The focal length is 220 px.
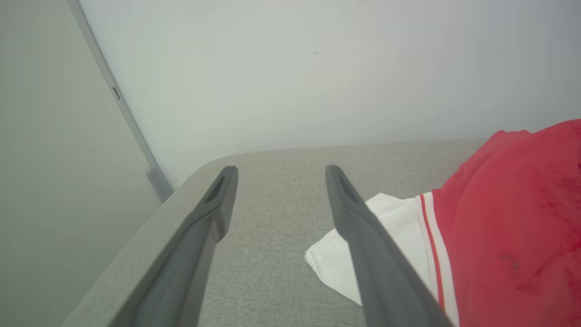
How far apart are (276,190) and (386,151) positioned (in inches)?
8.22

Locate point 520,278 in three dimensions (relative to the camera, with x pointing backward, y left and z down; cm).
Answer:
(-15.2, -17.2, 8.9)

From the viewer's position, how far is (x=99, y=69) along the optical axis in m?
0.603

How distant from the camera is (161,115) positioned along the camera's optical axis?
69.8 cm

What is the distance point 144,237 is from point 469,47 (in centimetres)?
72.1

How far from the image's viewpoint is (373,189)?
303 mm

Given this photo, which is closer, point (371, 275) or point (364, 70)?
point (371, 275)

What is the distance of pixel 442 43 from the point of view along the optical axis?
1.547 ft

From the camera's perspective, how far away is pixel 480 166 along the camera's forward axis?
261 mm

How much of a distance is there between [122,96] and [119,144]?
0.151 m

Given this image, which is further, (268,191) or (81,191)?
(81,191)

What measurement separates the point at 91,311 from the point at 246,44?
1.841 feet

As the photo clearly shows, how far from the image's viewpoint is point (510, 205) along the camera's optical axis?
0.193 meters

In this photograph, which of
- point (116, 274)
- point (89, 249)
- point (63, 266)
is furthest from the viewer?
point (89, 249)

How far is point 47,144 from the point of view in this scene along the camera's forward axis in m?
0.484

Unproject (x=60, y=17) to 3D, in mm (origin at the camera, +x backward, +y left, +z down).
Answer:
(-501, 550, -339)

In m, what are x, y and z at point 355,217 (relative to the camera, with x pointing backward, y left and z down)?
(-0.076, -0.023, 0.021)

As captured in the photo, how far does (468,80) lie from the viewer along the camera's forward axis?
49.8 cm

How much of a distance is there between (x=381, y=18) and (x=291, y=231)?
18.98 inches

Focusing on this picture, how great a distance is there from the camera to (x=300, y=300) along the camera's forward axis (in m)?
0.197

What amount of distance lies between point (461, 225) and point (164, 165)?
0.872 m

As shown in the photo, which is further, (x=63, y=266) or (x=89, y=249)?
(x=89, y=249)

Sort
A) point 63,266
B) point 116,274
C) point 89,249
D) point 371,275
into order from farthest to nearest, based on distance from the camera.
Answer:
point 89,249 > point 63,266 > point 116,274 > point 371,275
